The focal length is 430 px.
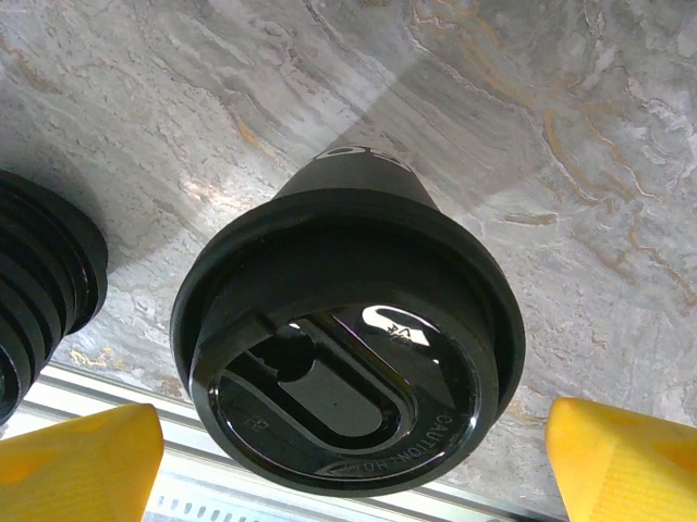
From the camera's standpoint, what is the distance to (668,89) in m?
0.17

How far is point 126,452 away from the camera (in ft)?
0.27

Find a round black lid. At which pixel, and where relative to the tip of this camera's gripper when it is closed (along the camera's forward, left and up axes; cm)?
(346, 360), offset (-0.3, 0.2, 1.4)

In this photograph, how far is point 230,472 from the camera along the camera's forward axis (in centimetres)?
31.0

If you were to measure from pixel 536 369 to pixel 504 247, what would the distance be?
86 millimetres

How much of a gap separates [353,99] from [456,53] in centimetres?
4.5

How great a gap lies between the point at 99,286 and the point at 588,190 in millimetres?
234

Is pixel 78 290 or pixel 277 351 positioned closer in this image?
pixel 277 351

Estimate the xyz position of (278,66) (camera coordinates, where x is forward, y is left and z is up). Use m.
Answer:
(0.175, 0.030, 0.081)

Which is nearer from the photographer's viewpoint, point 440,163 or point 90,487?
point 90,487

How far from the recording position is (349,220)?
0.300 ft

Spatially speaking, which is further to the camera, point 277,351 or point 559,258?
point 559,258

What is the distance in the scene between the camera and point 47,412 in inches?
11.32

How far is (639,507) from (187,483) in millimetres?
329

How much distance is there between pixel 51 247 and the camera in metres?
0.18

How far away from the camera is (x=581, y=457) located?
82 millimetres

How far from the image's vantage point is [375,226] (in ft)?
0.30

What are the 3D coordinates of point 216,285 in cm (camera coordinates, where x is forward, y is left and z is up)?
(9.8, 3.1, -0.6)
